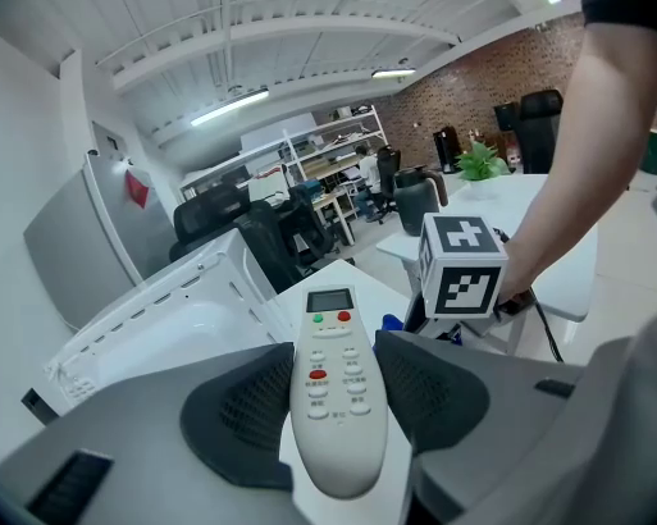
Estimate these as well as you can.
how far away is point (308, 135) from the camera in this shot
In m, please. 2.992m
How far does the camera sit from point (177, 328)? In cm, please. 19.8cm
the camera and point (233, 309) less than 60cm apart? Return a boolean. true
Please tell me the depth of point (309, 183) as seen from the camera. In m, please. 2.489m
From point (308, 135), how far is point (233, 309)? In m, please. 3.619m
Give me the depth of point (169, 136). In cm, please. 210.2cm
